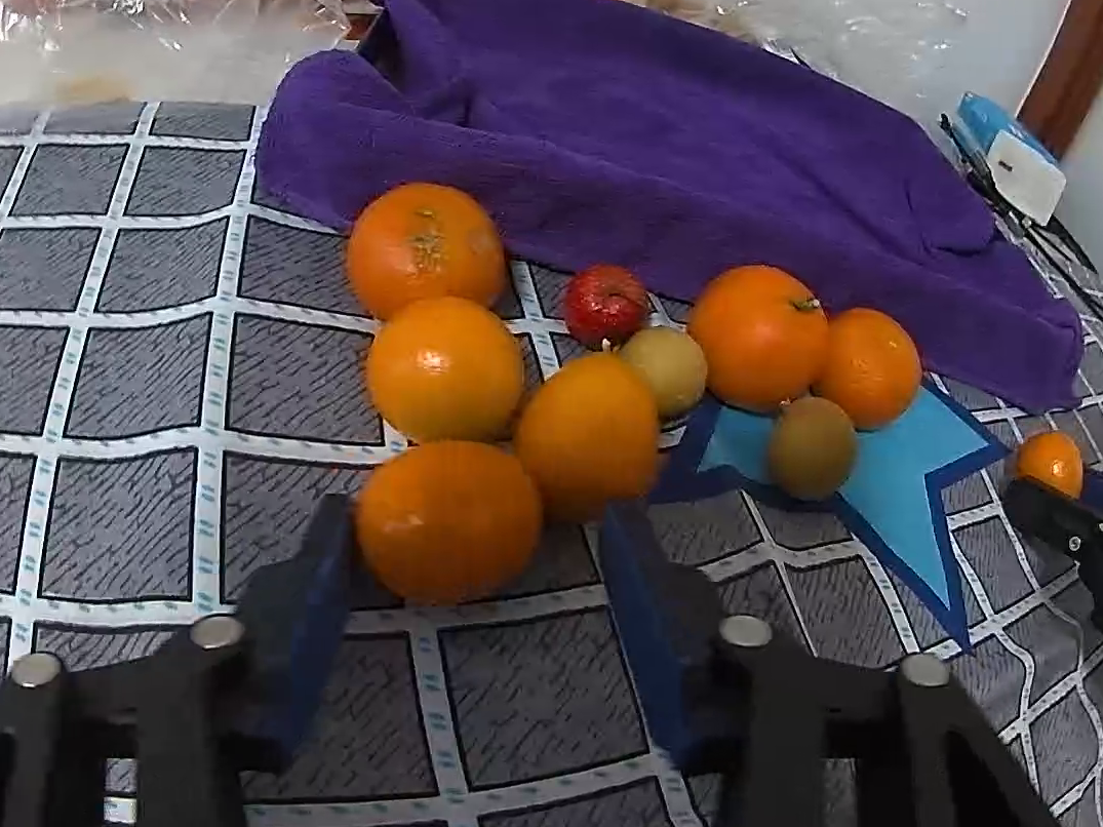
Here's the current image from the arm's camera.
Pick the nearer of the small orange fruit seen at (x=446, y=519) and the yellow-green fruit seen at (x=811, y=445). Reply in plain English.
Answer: The small orange fruit is the nearer one.
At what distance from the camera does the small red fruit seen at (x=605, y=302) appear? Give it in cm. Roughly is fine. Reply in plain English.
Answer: 16 cm or so.
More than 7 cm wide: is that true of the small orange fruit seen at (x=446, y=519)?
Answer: no
